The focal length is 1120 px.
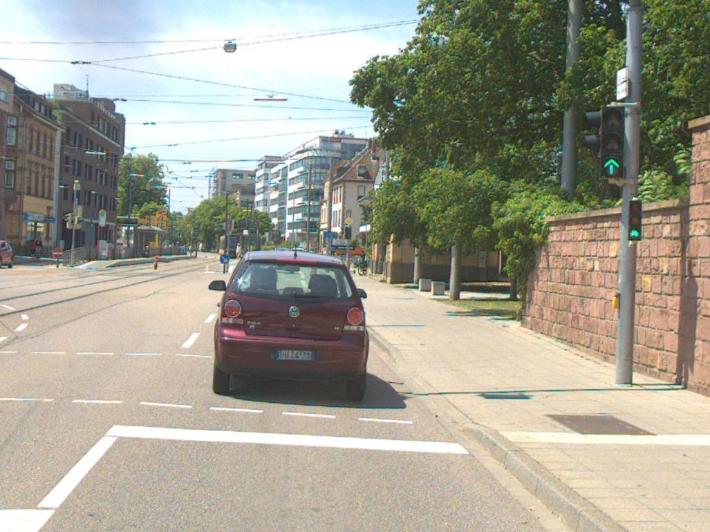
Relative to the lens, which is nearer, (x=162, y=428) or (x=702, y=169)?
(x=162, y=428)

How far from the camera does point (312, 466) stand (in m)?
7.92

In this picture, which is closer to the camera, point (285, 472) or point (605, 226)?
point (285, 472)

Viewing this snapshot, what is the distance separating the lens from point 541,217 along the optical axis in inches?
796

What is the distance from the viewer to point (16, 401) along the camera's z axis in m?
10.4

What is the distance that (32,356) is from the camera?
14.6 meters

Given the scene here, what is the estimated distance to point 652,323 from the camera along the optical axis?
47.8 feet

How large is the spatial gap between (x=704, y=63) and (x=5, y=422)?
47.9 ft

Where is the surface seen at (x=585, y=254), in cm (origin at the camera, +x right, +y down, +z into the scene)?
(363, -18, 1777)

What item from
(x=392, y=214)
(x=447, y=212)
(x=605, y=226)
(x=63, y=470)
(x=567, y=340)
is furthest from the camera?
(x=392, y=214)

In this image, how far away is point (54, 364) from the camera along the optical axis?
13.8m

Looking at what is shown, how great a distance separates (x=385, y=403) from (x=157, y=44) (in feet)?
102

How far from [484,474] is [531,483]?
1.33 feet

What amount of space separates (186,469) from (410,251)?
1983 inches

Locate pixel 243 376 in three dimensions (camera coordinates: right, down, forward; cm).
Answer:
(-110, 104, 1097)

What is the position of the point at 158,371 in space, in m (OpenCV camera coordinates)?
(-2.32, 1.19, 13.17)

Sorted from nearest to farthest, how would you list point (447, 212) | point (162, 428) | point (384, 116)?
point (162, 428), point (384, 116), point (447, 212)

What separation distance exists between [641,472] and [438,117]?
1756 cm

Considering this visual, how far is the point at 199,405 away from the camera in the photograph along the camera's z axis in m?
10.7

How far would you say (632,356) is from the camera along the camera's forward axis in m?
13.4

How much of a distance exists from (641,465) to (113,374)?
22.3 ft

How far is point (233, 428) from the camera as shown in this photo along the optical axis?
9429mm

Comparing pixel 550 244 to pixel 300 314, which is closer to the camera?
pixel 300 314
